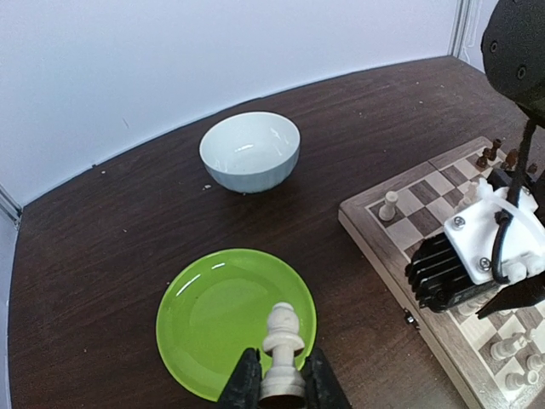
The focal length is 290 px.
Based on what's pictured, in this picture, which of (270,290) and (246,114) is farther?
(246,114)

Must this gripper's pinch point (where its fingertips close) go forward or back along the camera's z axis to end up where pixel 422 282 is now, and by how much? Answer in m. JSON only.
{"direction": "forward", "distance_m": 0.027}

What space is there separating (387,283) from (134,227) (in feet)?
1.028

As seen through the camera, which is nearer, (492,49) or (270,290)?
(492,49)

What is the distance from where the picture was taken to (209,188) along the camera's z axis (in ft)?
1.231

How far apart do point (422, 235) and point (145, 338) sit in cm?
30.5

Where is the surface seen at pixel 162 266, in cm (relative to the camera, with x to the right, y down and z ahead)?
(-13.6, 6.1, 30.7)

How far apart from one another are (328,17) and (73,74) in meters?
0.474

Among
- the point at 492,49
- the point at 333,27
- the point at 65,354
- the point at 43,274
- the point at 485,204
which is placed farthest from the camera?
the point at 333,27

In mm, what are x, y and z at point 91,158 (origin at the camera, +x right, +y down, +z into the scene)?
(-359, -104, 459)

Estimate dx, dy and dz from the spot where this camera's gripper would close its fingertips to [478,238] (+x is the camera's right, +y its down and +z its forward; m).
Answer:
(0.094, -0.041, 0.022)

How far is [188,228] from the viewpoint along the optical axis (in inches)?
13.24

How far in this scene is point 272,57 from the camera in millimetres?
492

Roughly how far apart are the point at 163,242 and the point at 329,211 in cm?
20.3

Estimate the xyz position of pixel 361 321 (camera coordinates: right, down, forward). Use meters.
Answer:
(0.076, 0.102, 0.250)

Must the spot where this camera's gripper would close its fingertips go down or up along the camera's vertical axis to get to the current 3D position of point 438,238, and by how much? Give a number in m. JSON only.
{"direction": "up", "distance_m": 0.040}

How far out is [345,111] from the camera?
18.19 inches

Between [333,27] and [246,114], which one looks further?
[333,27]

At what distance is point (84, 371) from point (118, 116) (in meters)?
0.406

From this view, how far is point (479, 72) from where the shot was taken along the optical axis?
0.565 meters

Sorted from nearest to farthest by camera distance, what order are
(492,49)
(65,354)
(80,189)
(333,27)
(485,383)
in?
(492,49)
(485,383)
(65,354)
(80,189)
(333,27)

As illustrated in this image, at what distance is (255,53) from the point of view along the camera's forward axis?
472 mm

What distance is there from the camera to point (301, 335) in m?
0.237

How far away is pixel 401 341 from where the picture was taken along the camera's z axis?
233 millimetres

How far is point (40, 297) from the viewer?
0.286 metres

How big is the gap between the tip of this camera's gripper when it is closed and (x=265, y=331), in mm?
163

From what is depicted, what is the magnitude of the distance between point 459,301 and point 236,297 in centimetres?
20.5
